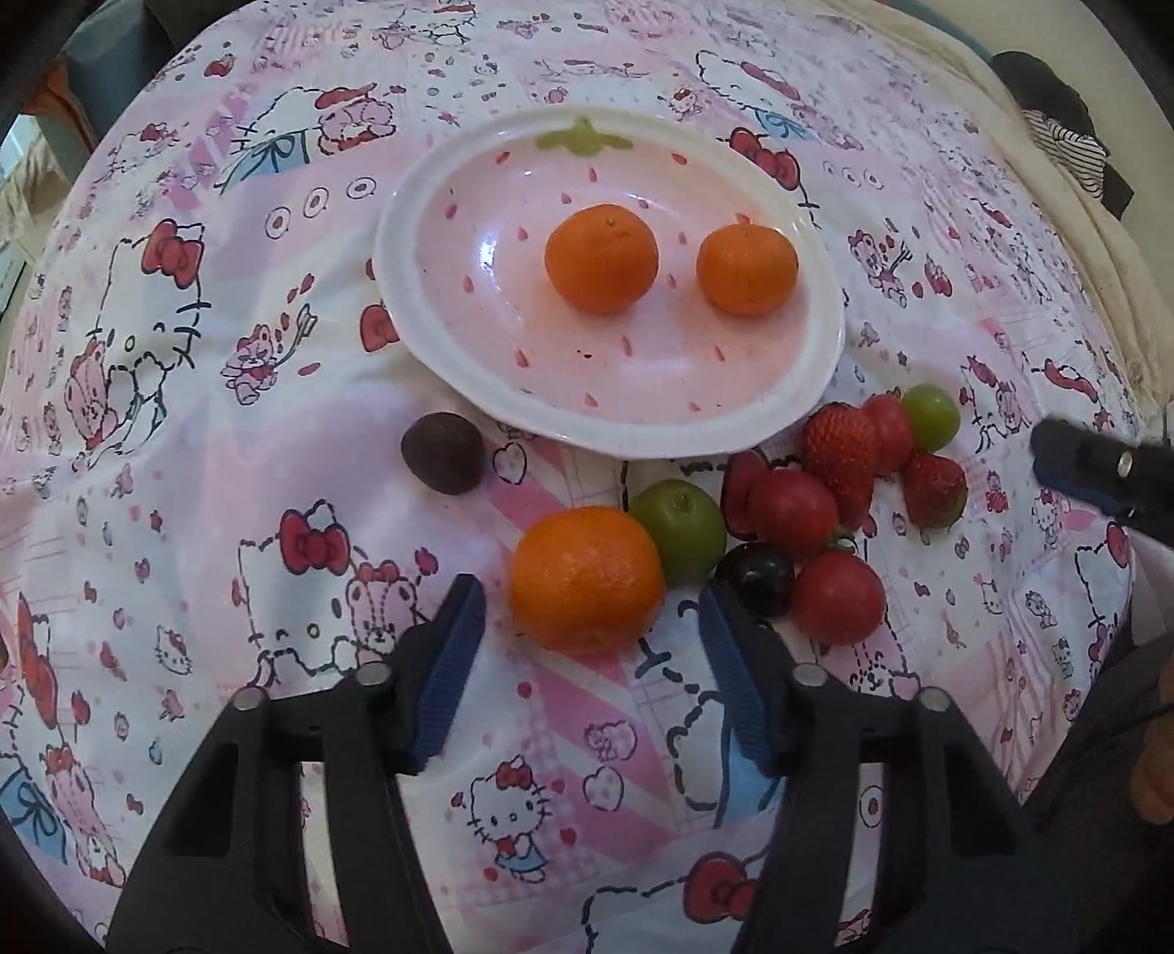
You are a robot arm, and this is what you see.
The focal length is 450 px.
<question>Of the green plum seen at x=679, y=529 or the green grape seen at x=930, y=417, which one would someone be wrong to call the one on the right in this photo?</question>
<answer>The green plum.</answer>
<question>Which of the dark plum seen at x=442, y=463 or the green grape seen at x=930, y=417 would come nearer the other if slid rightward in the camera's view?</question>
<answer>The dark plum.</answer>
